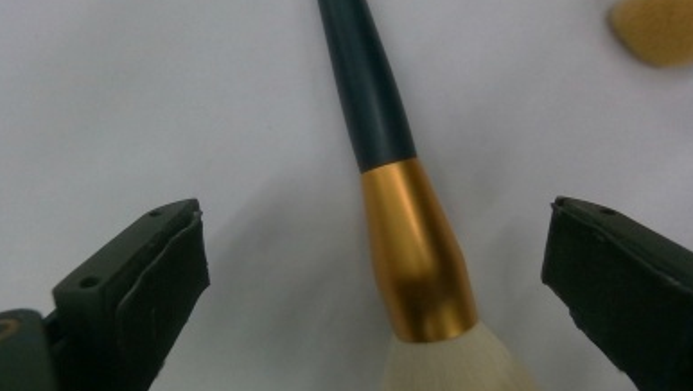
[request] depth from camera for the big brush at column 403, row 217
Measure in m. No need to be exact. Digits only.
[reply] 0.10
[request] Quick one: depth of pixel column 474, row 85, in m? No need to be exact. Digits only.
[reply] 0.12
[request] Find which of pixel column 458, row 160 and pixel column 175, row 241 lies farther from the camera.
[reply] pixel column 458, row 160
